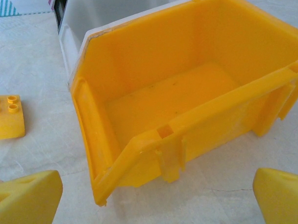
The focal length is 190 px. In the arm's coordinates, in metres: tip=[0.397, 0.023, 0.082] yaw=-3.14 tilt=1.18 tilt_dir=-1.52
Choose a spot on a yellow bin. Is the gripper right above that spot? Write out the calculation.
Yellow bin: pixel (195, 121)
Where the gripper would land: (167, 212)
Offset right in the picture ≈ 0.021 m
Offset up in the picture ≈ 0.027 m
Picture right, in the arm's axes = (cos(yaw), sin(yaw)) = (cos(-3.14), sin(-3.14)) = (-1.000, -0.002)
Picture up, in the arm's axes = (-sin(yaw), cos(yaw)) = (0.002, -1.000)
Move = offset right × picture right + offset up × picture up = 0.021 × (-1.000, -0.002) + 0.027 × (0.002, -1.000) = (-0.021, -0.027) m
New position = tip + move = (0.397, 0.023) + (-0.021, -0.027) = (0.376, -0.004) m
Length of the move = √((-0.021)² + (-0.027)²) = 0.034 m
Lined up (within 0.02 m)? 0.034 ≥ 0.02, so no
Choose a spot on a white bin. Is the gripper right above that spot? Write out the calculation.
White bin: pixel (107, 7)
Where the gripper would land: (167, 212)
Offset right in the picture ≈ -0.066 m
Offset up in the picture ≈ 0.235 m
Picture right, in the arm's axes = (cos(yaw), sin(yaw)) = (cos(-3.14), sin(-3.14)) = (-1.000, -0.002)
Picture up, in the arm's axes = (-sin(yaw), cos(yaw)) = (0.002, -1.000)
Move = offset right × picture right + offset up × picture up = -0.066 × (-1.000, -0.002) + 0.235 × (0.002, -1.000) = (0.066, -0.235) m
New position = tip + move = (0.397, 0.023) + (0.066, -0.235) = (0.463, -0.212) m
Length of the move = √(0.066² + (-0.235)²) = 0.244 m
Lined up (within 0.02 m)? 0.244 ≥ 0.02, so no
